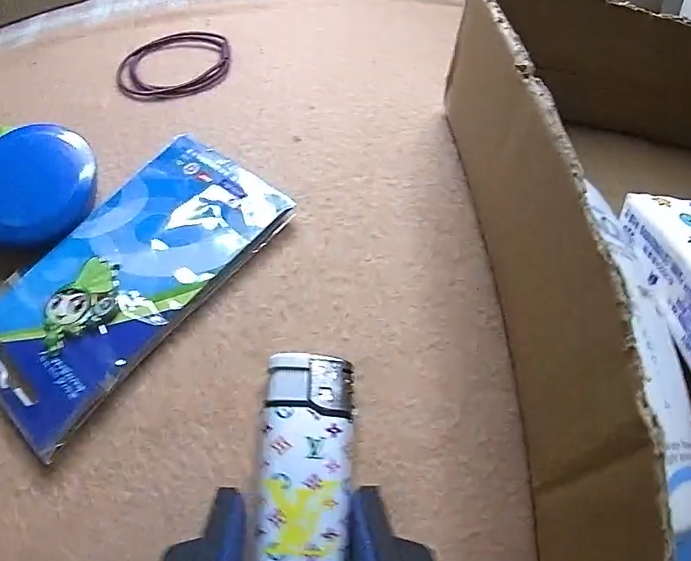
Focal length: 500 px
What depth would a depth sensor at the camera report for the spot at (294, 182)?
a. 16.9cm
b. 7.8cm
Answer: a
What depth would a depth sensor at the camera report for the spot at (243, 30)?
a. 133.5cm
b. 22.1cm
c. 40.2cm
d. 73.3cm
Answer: b
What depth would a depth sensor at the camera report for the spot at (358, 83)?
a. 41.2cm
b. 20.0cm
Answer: b
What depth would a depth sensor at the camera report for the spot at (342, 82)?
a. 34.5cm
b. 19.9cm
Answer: b
